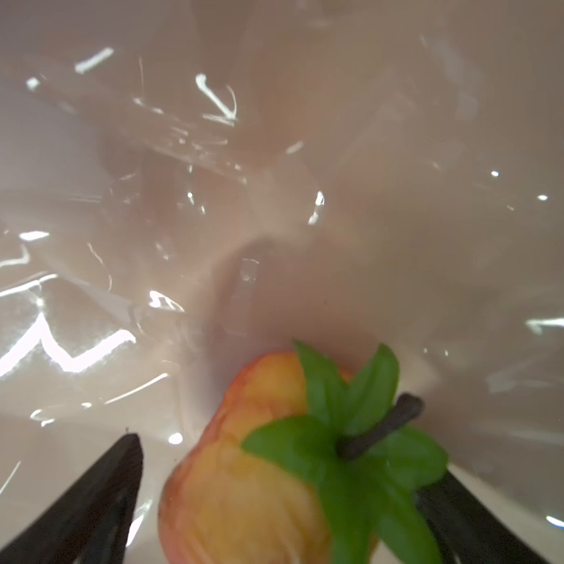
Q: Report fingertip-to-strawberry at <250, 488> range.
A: 20 millimetres
